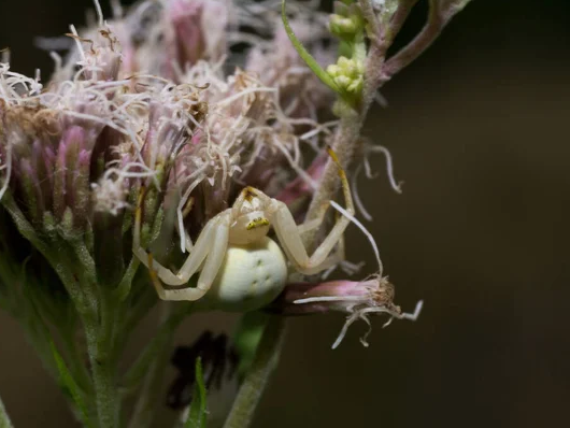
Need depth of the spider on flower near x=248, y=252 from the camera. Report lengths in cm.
about 8.5 centimetres

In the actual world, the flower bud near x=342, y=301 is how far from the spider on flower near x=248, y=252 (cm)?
about 0.8 centimetres

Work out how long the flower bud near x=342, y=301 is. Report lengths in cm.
about 1.0 centimetres

